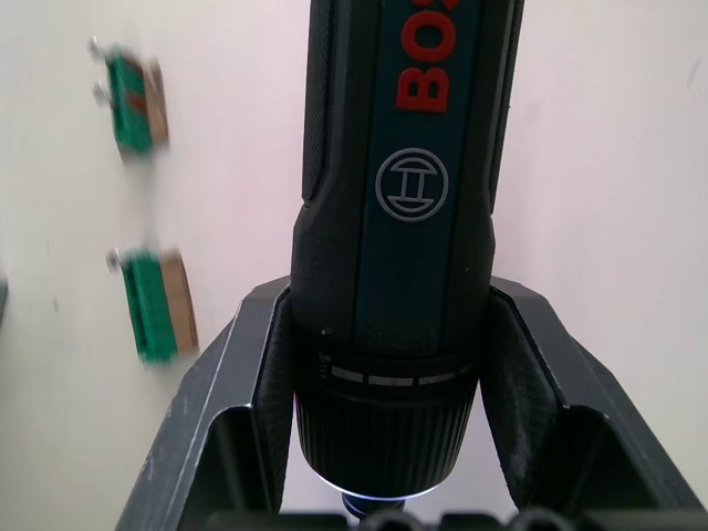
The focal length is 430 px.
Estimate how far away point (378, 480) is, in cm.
8.4
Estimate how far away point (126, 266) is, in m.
0.194
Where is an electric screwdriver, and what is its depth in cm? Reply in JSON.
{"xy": [409, 76], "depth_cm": 6.3}
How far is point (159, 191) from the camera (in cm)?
19.6
